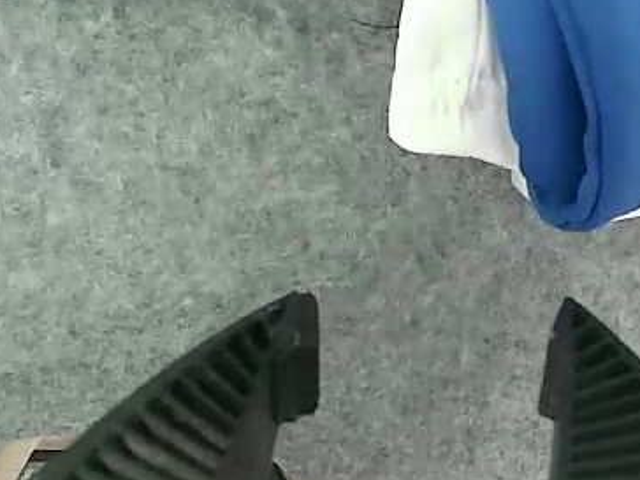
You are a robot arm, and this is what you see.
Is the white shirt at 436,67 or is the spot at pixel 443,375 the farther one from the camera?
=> The spot at pixel 443,375.
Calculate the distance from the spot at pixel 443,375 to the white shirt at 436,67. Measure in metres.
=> 0.108 metres.
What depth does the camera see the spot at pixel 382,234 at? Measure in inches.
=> 9.1 inches.
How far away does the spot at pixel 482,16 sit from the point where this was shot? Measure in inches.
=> 6.5 inches.
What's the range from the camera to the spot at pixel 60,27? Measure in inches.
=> 8.4 inches.
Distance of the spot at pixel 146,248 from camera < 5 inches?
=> No.
